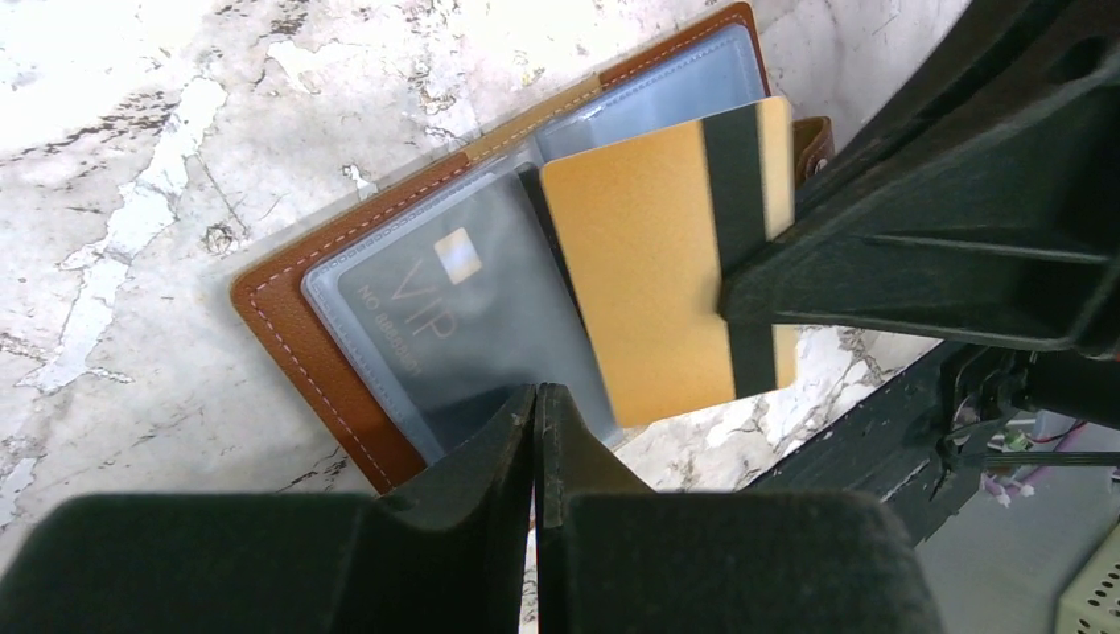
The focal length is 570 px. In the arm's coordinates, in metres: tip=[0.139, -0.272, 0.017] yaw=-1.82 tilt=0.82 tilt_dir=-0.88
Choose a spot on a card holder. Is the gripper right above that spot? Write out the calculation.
Card holder: pixel (581, 118)
Going straight down, the gripper lands at: (518, 383)
Gap right in the picture ≈ 0.013 m
Gap up in the picture ≈ 0.069 m
Picture right, in the arm's axes = (cos(yaw), sin(yaw)) = (cos(-1.82), sin(-1.82)) = (-0.247, -0.969)
Picture up, in the arm's axes = (-sin(yaw), cos(yaw)) = (0.969, -0.247)
Move = gap right · picture right + gap up · picture up = 0.013 · (-0.247, -0.969) + 0.069 · (0.969, -0.247) = (0.064, -0.030) m
New position = tip + move = (0.139, -0.272) + (0.064, -0.030) = (0.203, -0.302) m
Length of the move = √(0.064² + (-0.030)²) = 0.071 m
Lined up (within 0.02 m)? 0.071 ≥ 0.02, so no
